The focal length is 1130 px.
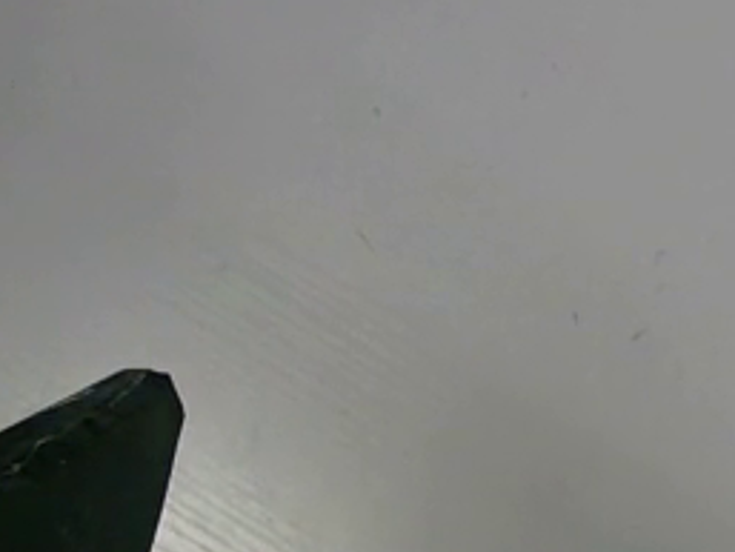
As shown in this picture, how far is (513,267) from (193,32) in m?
0.159

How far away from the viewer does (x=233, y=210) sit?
44.0 centimetres

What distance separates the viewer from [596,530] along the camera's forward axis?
0.418m

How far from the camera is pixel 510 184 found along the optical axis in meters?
0.463

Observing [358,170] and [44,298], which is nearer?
[44,298]

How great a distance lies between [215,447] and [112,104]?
0.140 m

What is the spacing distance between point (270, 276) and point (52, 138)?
0.314 feet

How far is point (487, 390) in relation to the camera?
431 mm

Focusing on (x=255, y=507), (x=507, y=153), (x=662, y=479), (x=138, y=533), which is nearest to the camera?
(x=138, y=533)

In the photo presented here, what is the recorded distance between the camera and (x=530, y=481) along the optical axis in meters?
0.421

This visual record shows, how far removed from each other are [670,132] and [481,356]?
5.46 inches

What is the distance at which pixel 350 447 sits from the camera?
1.364 ft

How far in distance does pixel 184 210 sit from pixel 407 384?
0.107 m

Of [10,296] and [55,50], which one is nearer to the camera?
[10,296]

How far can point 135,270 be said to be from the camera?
1.399 feet

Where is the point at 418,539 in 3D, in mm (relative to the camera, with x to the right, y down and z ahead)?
(19, 95, 408)

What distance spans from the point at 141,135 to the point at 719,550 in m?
0.274

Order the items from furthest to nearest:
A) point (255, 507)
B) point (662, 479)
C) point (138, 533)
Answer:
point (662, 479), point (255, 507), point (138, 533)

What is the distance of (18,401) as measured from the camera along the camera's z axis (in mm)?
404

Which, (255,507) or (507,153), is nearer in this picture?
(255,507)

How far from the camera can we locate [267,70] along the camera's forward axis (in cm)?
46.4

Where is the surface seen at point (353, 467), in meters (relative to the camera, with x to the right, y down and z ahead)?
(-0.004, 0.070, 0.413)

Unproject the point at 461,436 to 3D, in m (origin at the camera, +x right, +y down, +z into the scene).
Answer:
(0.036, 0.060, 0.423)
